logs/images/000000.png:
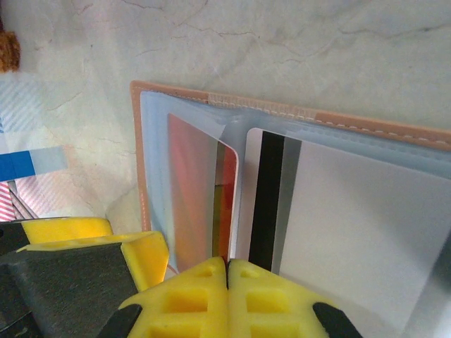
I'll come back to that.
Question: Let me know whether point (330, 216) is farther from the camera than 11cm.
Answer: no

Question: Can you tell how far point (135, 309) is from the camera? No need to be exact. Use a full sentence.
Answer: From where the picture was taken, point (135, 309) is about 6cm away.

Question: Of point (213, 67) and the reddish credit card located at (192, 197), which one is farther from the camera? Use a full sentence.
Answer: Between the reddish credit card located at (192, 197) and point (213, 67), the greater distance from the camera belongs to the reddish credit card located at (192, 197).

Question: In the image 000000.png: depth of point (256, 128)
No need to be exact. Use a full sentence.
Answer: The camera sees point (256, 128) at a depth of 10cm.

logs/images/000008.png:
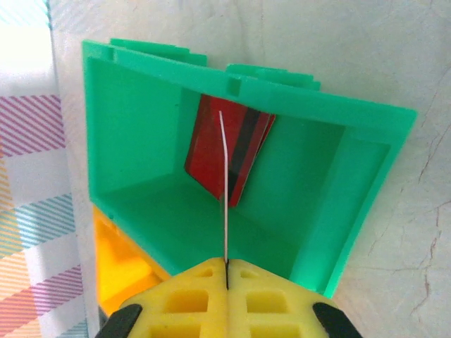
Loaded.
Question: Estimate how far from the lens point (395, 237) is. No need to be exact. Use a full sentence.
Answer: Point (395, 237) appears at a camera distance of 15cm.

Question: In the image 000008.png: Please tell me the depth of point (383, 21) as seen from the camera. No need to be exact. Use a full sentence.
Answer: Measured from the camera, point (383, 21) is 13cm away.

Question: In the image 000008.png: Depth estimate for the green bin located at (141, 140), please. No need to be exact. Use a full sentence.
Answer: The green bin located at (141, 140) lies at roughly 22cm from the camera.

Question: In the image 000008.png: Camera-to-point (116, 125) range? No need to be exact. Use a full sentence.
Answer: The camera sees point (116, 125) at a depth of 20cm.

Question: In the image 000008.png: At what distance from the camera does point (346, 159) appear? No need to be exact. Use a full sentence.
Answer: Point (346, 159) has a depth from the camera of 12cm.

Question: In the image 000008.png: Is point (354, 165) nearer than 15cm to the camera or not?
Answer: yes

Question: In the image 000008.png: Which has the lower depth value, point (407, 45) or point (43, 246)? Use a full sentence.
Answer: Of point (43, 246) and point (407, 45), the one nearer the lens is point (407, 45).

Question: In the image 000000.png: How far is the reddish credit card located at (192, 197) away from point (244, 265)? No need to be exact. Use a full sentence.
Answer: The straight-line distance between the reddish credit card located at (192, 197) and point (244, 265) is 6cm.

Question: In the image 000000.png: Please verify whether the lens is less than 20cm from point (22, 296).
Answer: yes

